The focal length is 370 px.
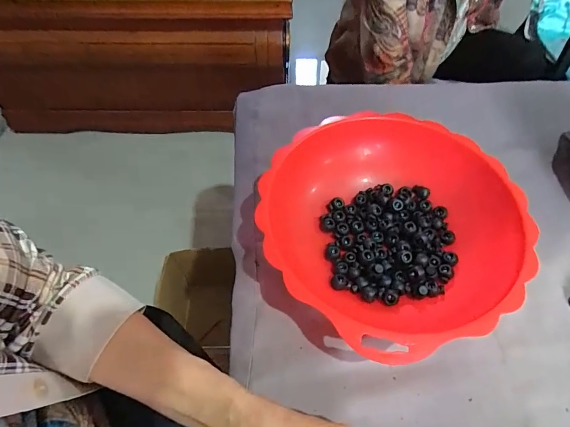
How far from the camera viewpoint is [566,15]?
982mm

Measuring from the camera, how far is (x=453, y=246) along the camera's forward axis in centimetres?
38.5

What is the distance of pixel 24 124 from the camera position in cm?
127.5

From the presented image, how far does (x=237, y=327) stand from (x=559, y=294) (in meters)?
0.321

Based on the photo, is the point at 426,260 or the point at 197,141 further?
the point at 197,141

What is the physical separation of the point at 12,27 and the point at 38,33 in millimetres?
64

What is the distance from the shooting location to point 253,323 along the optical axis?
0.355m

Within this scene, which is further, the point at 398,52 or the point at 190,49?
the point at 190,49

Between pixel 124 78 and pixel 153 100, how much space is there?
10.2cm

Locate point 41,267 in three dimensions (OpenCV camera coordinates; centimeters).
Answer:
(-19.6, 4.4, 30.9)

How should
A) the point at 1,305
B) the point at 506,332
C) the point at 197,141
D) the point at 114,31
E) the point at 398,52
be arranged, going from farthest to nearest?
the point at 197,141 → the point at 114,31 → the point at 398,52 → the point at 506,332 → the point at 1,305

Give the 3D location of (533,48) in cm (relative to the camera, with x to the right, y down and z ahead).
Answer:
(58.3, -38.6, 86.0)

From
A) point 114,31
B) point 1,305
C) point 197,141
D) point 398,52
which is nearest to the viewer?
point 1,305

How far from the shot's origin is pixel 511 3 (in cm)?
101.4

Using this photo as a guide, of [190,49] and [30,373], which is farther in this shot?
[190,49]

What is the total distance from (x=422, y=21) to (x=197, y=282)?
2.401 ft

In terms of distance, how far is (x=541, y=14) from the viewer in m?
0.972

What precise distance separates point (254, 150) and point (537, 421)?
1.292 feet

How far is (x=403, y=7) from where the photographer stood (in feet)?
2.148

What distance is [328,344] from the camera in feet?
1.102

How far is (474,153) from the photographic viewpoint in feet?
1.239

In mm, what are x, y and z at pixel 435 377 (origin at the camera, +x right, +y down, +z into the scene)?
(131, 143, 322)

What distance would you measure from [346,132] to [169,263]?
561 millimetres
